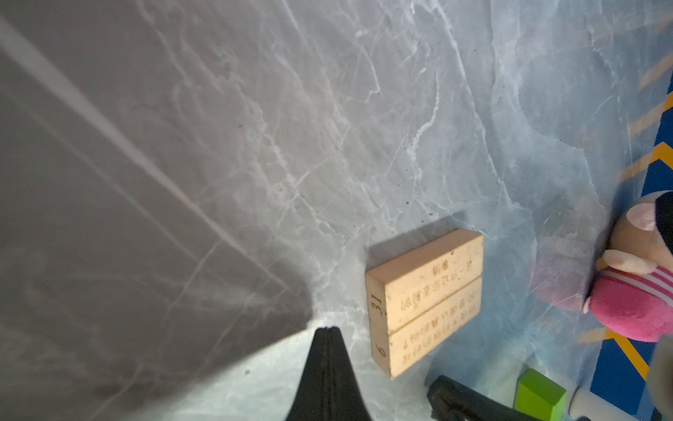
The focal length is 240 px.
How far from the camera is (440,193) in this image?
5.23 inches

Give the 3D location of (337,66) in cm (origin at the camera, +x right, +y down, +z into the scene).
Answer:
(0.3, -5.0, 9.0)

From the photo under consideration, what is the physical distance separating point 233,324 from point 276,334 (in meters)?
0.019

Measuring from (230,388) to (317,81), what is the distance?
0.114 metres

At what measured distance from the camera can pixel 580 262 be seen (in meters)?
0.281

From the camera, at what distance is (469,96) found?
13.1 centimetres

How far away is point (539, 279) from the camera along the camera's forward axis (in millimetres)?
227

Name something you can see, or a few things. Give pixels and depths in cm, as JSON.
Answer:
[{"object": "planks", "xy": [429, 302], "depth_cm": 12.0}]

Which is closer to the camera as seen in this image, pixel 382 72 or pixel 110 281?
pixel 110 281

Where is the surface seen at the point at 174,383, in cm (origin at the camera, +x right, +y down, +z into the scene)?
(-5.2, 5.6, 8.0)

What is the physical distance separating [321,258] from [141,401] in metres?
0.073

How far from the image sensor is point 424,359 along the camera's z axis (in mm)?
152

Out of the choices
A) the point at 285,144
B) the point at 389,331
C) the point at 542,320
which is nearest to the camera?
the point at 285,144

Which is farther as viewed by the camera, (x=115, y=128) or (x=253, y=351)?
(x=253, y=351)

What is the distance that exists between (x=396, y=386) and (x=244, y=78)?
16.9cm

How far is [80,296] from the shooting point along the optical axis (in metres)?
0.065

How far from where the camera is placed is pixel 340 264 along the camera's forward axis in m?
0.106

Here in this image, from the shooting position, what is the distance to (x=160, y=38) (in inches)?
2.52
